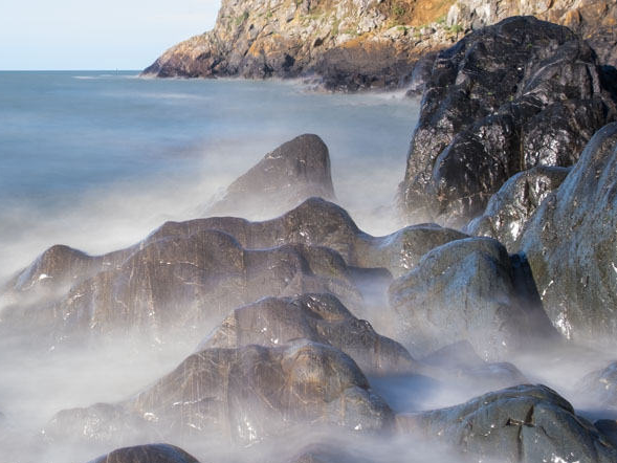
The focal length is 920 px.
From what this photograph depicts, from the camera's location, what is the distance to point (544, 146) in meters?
11.7

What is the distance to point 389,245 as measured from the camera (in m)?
9.51

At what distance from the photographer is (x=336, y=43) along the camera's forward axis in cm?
5799

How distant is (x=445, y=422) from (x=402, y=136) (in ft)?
66.5

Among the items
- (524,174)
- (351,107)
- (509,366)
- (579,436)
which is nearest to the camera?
(579,436)

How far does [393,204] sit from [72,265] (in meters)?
5.53

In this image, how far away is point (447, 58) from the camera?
16.7 m

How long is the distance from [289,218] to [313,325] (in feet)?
10.0

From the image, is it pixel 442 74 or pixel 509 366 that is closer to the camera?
pixel 509 366

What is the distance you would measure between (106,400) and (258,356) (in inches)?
65.7

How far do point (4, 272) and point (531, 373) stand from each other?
7212mm

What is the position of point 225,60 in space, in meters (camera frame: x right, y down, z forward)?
(-7.05, -14.48, 76.44)

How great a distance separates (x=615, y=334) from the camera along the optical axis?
7821 millimetres

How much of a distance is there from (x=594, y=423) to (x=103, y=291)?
4.57 m

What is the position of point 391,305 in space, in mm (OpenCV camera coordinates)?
(677, 624, 8328)

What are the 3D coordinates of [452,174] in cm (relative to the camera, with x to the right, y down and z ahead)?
(173, -74, 1191)

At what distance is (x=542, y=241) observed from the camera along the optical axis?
8.64m

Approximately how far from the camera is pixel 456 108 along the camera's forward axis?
46.1 feet

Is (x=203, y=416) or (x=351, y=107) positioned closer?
(x=203, y=416)

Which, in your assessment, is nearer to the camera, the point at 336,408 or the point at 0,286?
the point at 336,408

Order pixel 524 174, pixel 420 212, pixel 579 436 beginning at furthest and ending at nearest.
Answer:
1. pixel 420 212
2. pixel 524 174
3. pixel 579 436

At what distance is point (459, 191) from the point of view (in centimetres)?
1186

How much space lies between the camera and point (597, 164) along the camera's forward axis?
835 centimetres
